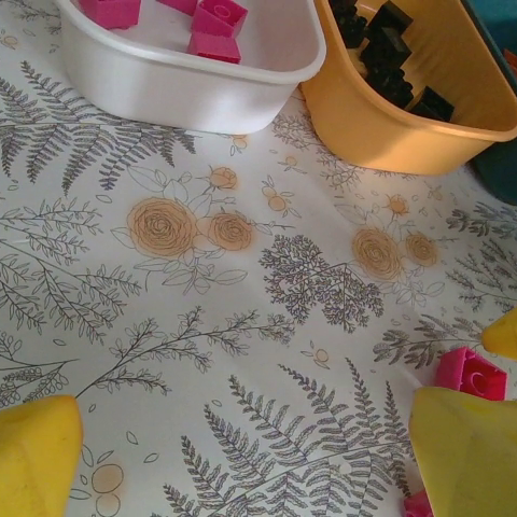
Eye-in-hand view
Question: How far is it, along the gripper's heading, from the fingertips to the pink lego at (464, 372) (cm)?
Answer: About 12.2 centimetres

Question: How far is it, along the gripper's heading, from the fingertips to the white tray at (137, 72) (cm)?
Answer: About 17.5 centimetres

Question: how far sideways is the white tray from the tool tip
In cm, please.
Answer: Left by 5.6 centimetres

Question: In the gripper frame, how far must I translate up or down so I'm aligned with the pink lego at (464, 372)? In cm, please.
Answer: Down by 9.5 centimetres

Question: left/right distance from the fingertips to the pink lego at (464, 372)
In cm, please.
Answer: Right by 13.1 centimetres

